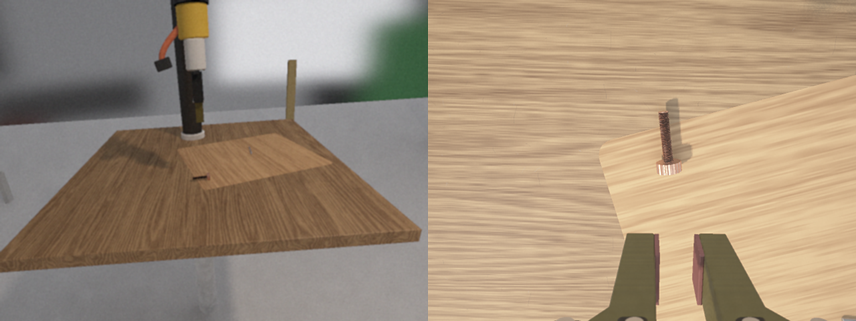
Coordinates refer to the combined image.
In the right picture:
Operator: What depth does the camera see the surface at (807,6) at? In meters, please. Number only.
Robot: 0.256
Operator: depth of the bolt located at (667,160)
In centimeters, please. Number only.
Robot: 27.6
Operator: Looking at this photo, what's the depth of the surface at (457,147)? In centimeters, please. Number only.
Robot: 29.3
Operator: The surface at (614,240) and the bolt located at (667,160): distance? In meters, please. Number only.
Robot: 0.085
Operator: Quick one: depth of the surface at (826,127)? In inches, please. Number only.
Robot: 10.9
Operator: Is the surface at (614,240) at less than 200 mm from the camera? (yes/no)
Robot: no
